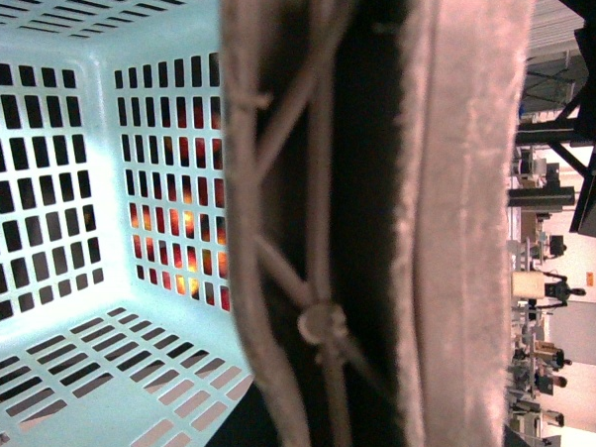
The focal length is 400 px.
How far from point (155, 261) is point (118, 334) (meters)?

Roughly 0.062 m.

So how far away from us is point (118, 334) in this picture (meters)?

0.303 m from the camera.

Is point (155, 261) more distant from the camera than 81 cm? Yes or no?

No.

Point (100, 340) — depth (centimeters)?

Roughly 29.1 cm.

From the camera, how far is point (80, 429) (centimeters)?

Depth: 22.4 cm.

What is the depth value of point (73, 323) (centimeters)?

Point (73, 323) sits about 31.1 cm away.

